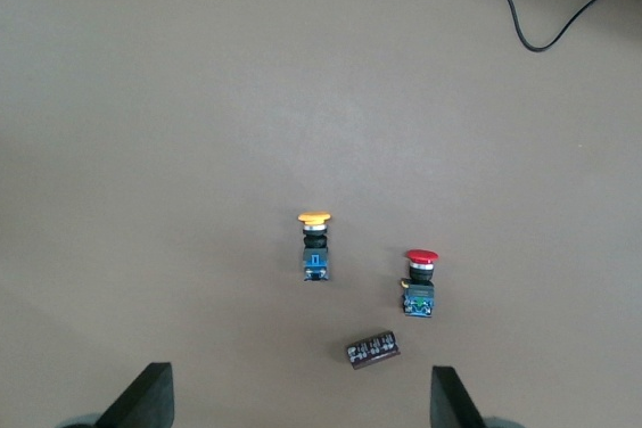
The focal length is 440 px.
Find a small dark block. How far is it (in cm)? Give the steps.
Location: (373, 350)
Edge pixels: (349, 357), (396, 341)
Apparent span = sqrt((396 - 349)**2 + (357 - 341)**2) = 50 px
True span ~ 6.1 cm
Distance = focal length * true span / apparent span = 440 * 6.1 / 50 = 53.7 cm
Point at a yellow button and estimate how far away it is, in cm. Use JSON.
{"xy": [315, 244], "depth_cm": 52.6}
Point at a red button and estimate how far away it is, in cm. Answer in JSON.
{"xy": [420, 281], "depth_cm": 53.5}
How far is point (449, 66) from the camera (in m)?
0.540
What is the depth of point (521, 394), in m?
0.563
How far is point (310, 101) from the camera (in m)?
0.545
